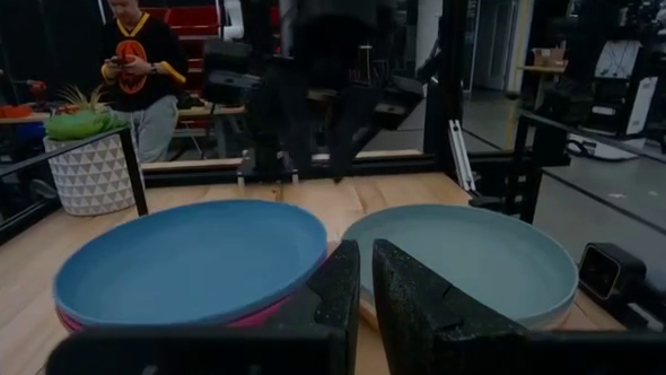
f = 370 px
Looking at pixel <361, 208> and the person at <137, 68>, what sits nearer the lens is pixel <361, 208>.
Looking at pixel <28, 42> and pixel <443, 241>, what sits nearer the lens is pixel <443, 241>.
Looking at pixel <523, 237> and pixel <399, 183>, what sits nearer the lens is pixel <523, 237>.
Looking at pixel <159, 110> and pixel <458, 10>, what sits nearer the lens is pixel <458, 10>.
In the real scene, pixel <458, 10> and the person at <137, 68> are separated by 239 cm, point to point.
A straight line from pixel <399, 183> to pixel <523, 237> would be 39 cm long.
